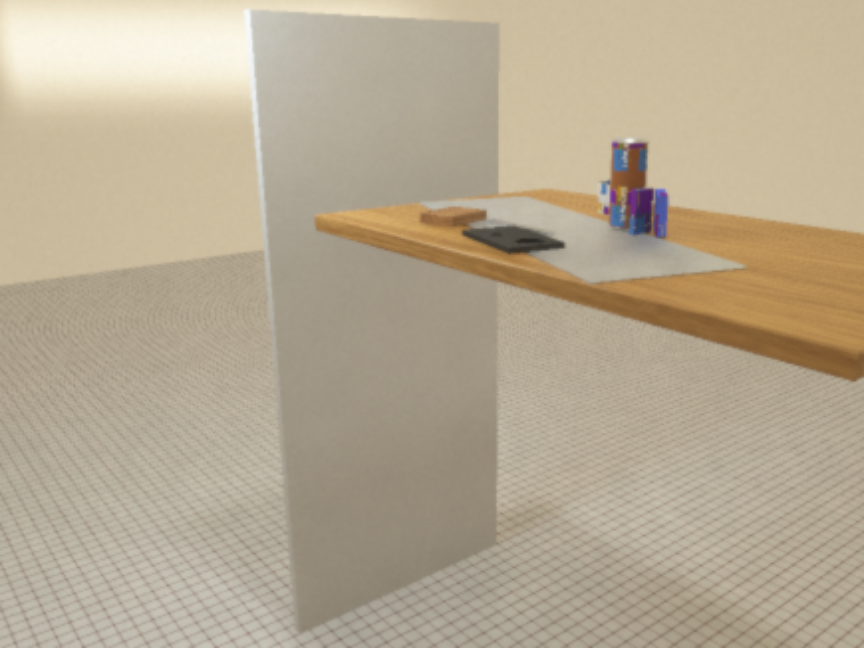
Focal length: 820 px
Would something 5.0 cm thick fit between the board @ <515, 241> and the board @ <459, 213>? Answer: Yep.
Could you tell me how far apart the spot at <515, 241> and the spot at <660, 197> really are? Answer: 22.4 cm.
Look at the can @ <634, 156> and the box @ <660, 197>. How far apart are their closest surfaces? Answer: 1.4 cm.
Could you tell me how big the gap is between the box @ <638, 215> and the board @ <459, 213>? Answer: 24.8 cm.
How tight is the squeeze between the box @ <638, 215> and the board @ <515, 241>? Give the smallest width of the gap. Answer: 13.7 cm.
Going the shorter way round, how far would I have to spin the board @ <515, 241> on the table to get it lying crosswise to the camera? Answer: 68°.
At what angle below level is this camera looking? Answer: 17°.
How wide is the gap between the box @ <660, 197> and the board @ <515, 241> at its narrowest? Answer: 15.9 cm.
